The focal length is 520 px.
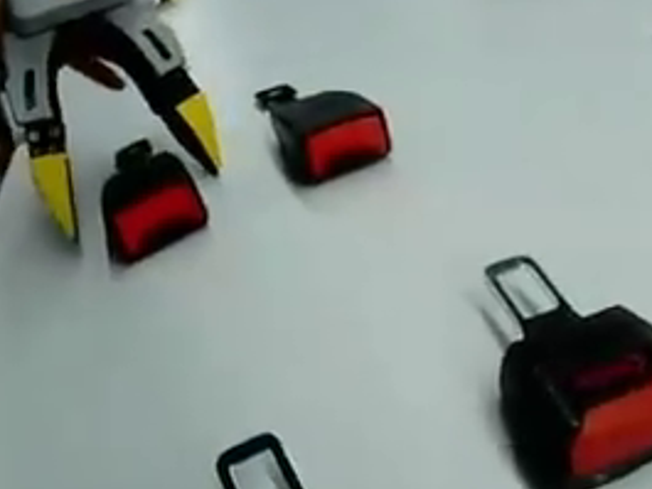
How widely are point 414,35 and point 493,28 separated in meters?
0.075

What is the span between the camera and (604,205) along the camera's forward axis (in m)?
0.227

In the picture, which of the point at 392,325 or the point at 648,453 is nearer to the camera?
the point at 648,453

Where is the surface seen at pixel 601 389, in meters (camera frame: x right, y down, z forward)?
(0.070, 0.034, 0.115)

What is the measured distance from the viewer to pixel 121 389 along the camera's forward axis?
0.188m

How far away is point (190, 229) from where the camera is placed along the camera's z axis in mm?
257

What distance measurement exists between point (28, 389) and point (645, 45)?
20.66 inches

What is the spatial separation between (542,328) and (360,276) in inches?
3.46

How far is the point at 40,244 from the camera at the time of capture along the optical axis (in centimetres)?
30.0

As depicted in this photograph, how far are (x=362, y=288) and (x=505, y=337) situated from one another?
0.198 feet

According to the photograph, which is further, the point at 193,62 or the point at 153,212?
the point at 193,62

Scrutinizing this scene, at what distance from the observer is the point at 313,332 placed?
0.193 meters

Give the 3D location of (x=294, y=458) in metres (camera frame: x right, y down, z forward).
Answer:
(-0.010, 0.066, 0.151)

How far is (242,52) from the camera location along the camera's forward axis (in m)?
0.509

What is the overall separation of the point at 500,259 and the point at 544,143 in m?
0.109

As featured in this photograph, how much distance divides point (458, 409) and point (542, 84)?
274 mm

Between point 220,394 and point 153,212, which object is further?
point 153,212

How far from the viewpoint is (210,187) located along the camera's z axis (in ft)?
0.977

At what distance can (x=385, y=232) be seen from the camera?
234mm

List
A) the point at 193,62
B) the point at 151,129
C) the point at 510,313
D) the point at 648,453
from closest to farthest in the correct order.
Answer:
the point at 648,453
the point at 510,313
the point at 151,129
the point at 193,62

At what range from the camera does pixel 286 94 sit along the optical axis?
366 mm

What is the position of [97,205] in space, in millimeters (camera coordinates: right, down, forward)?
(-148, -31, 319)

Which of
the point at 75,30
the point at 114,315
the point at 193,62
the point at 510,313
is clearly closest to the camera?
the point at 510,313
